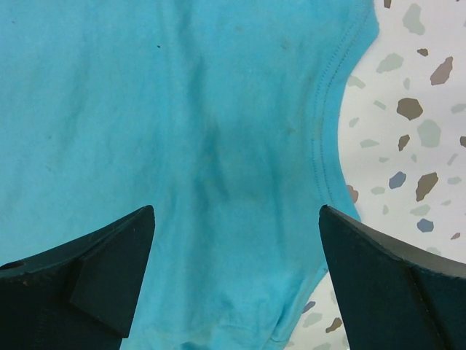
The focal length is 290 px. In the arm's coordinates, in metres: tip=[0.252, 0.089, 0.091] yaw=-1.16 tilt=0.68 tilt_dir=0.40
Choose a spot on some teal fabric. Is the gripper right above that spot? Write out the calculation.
Teal fabric: at (194, 109)
Where the gripper would land: (235, 182)
Error right in the image ≈ -0.030 m
Error up in the image ≈ 0.056 m
Image right, in the arm's axes = (cos(yaw), sin(yaw)) = (cos(-1.16), sin(-1.16)) = (0.399, -0.917)
Image up, in the arm's axes = (-sin(yaw), cos(yaw)) = (0.917, 0.399)
Move = error right * image right + error up * image up = -0.030 * (0.399, -0.917) + 0.056 * (0.917, 0.399) = (0.039, 0.050) m
New position = tip + move = (0.252, 0.089) + (0.039, 0.050) = (0.291, 0.139) m
Length of the move = sqrt(0.039^2 + 0.050^2) = 0.063 m
Lined up (within 0.02 m)? 0.063 >= 0.02, so no
